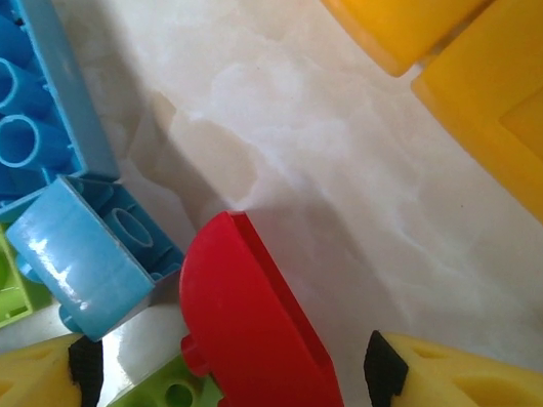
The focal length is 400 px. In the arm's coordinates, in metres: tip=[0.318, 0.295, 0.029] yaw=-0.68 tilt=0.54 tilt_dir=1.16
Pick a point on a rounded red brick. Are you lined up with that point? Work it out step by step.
Rounded red brick: pixel (256, 335)
Going straight down, the gripper lands at: (233, 353)
Offset right in the picture: about 0.007 m
Offset up in the picture: about 0.008 m
Picture right, in the arm's axes = (cos(yaw), sin(yaw)) = (cos(-0.68), sin(-0.68)) = (0.778, -0.629)
Picture up, in the arm's axes = (-sin(yaw), cos(yaw)) = (0.629, 0.778)
Move = offset right * picture right + offset up * picture up = 0.007 * (0.778, -0.629) + 0.008 * (0.629, 0.778) = (0.010, 0.002) m
Target = tip + move = (0.318, 0.295) + (0.010, 0.002) = (0.328, 0.297) m
Distance to move = sqrt(0.010^2 + 0.002^2) = 0.010 m
Lined up (within 0.02 m)? 0.010 < 0.02, so yes
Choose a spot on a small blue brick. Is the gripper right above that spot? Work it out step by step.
Small blue brick: pixel (92, 258)
Going straight down, the gripper lands at: (233, 353)
Offset right in the picture: about -0.028 m
Offset up in the picture: about 0.022 m
Picture right, in the arm's axes = (cos(yaw), sin(yaw)) = (cos(-0.68), sin(-0.68)) = (0.778, -0.629)
Picture up, in the arm's axes = (-sin(yaw), cos(yaw)) = (0.629, 0.778)
Move = offset right * picture right + offset up * picture up = -0.028 * (0.778, -0.629) + 0.022 * (0.629, 0.778) = (-0.008, 0.035) m
Target = tip + move = (0.318, 0.295) + (-0.008, 0.035) = (0.310, 0.330) m
Distance to move = sqrt((-0.008)^2 + 0.035^2) = 0.036 m
Lined up (within 0.02 m)? 0.036 >= 0.02, so no
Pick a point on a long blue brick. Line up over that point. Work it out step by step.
Long blue brick: pixel (0, 84)
Going straight down, the gripper lands at: (233, 353)
Offset right in the picture: about -0.060 m
Offset up in the picture: about 0.066 m
Picture right, in the arm's axes = (cos(yaw), sin(yaw)) = (cos(-0.68), sin(-0.68)) = (0.778, -0.629)
Picture up, in the arm's axes = (-sin(yaw), cos(yaw)) = (0.629, 0.778)
Move = offset right * picture right + offset up * picture up = -0.060 * (0.778, -0.629) + 0.066 * (0.629, 0.778) = (-0.005, 0.089) m
Target = tip + move = (0.318, 0.295) + (-0.005, 0.089) = (0.313, 0.384) m
Distance to move = sqrt((-0.005)^2 + 0.089^2) = 0.089 m
Lined up already (within 0.02 m)? 0.089 >= 0.02, so no
